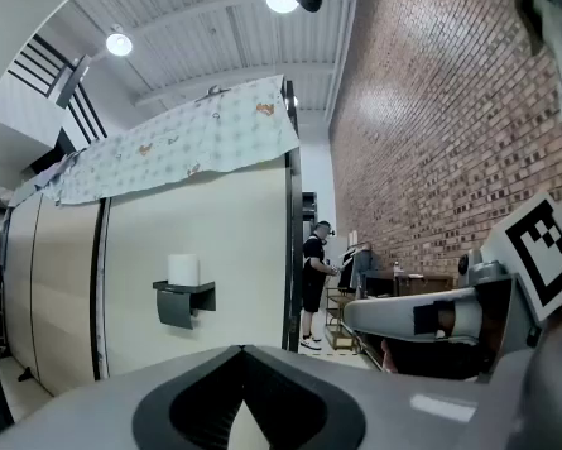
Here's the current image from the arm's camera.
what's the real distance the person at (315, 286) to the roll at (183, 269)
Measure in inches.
Approximately 90.8 in.
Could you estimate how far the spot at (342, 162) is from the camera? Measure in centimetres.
Approximately 470.3 cm.
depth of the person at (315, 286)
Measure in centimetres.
Approximately 255.0 cm.
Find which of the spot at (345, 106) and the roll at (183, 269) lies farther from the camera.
The spot at (345, 106).
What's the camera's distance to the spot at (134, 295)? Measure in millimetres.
Approximately 591 mm.
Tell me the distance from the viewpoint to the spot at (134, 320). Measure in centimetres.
Approximately 56.6 cm.
